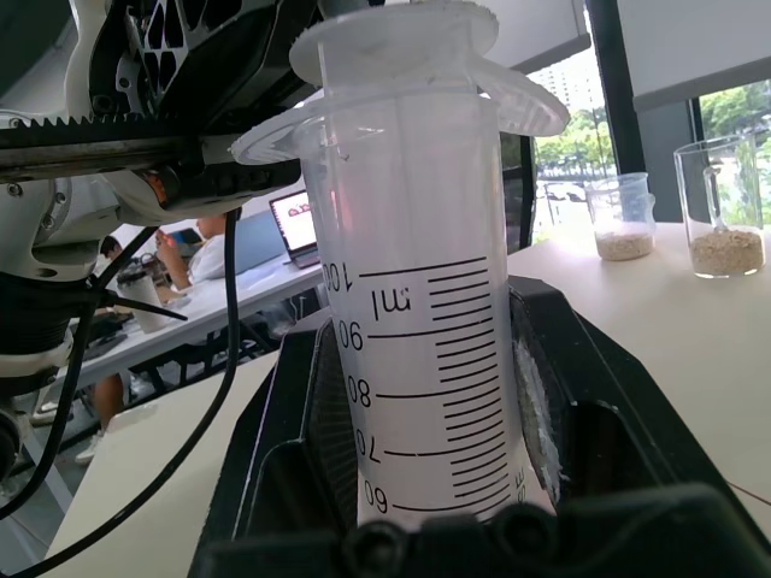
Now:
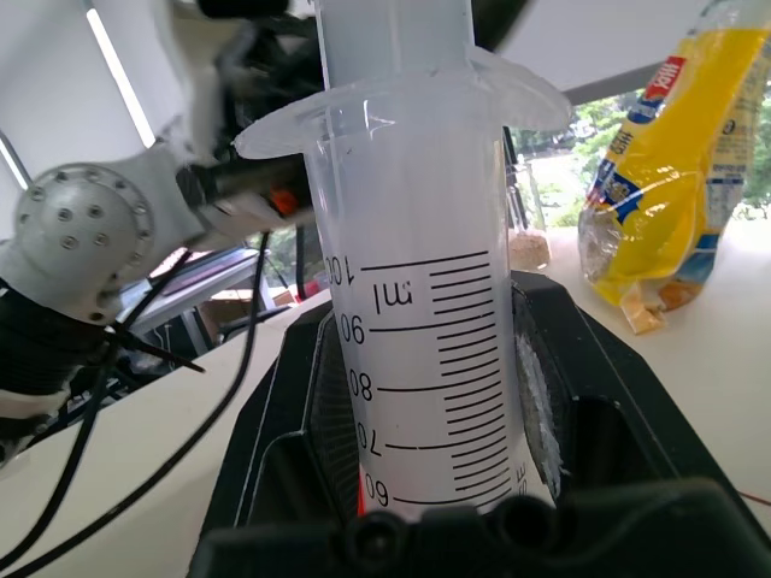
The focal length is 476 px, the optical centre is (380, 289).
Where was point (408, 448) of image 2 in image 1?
moved
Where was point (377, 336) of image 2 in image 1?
moved
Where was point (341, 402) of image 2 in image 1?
on the gripper
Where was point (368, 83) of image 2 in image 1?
moved
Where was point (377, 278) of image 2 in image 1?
moved
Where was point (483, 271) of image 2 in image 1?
moved
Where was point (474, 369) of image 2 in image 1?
moved
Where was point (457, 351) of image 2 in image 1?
moved
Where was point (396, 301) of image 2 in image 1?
moved
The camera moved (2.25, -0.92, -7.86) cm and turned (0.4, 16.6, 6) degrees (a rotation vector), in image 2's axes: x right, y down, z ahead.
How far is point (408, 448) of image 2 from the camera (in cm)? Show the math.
In image 1: it moved, so can't triangulate
Estimated depth ~ 8.2 cm
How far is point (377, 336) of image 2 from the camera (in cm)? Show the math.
In image 1: it moved, so can't triangulate
Estimated depth ~ 7.9 cm
